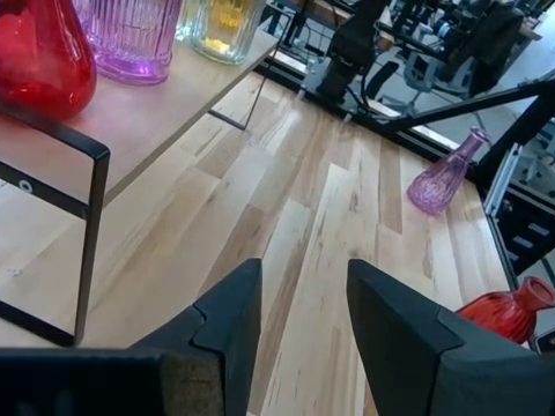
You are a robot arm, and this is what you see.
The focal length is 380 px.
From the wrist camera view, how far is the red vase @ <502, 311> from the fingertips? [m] approx 0.373 m
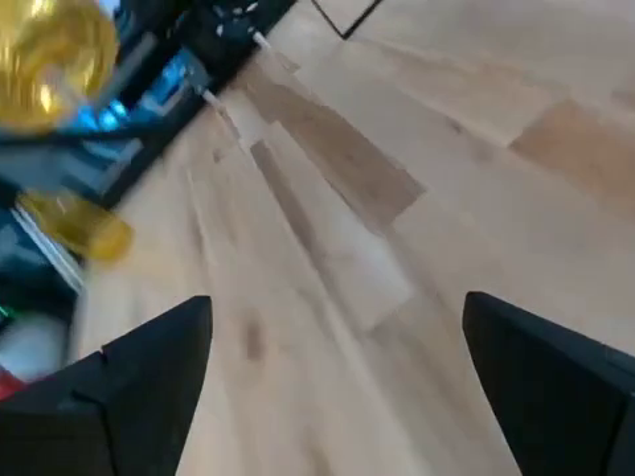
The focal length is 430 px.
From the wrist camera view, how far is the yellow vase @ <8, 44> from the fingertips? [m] approx 0.155 m
